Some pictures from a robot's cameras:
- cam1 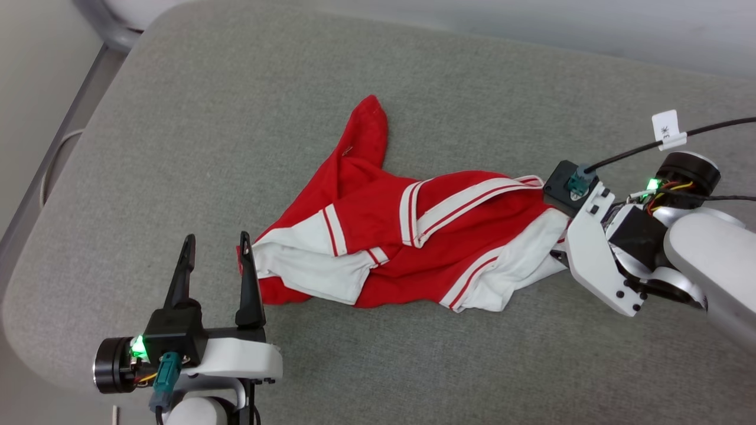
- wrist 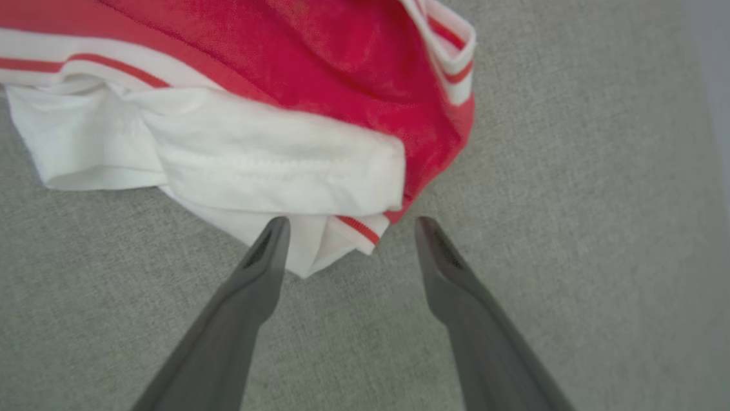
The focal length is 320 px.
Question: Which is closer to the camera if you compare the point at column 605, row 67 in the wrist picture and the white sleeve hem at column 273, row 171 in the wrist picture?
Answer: The white sleeve hem at column 273, row 171 in the wrist picture.

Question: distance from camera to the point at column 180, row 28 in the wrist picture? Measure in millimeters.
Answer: 101 mm.

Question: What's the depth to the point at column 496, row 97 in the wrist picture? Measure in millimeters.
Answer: 148 mm.

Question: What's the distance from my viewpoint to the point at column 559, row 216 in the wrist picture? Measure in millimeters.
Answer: 160 mm.

